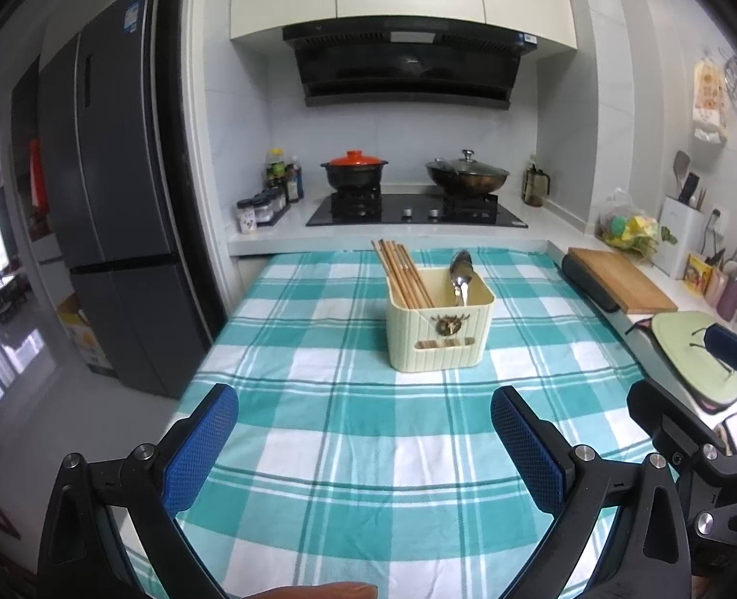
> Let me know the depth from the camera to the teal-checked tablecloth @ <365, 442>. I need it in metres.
0.371 m
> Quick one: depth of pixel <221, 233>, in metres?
0.843 m
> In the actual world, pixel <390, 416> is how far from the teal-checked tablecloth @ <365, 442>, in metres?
0.055 m
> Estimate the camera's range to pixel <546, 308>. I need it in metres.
0.610 m
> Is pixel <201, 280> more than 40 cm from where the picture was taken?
yes
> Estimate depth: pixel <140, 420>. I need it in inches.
44.4 in
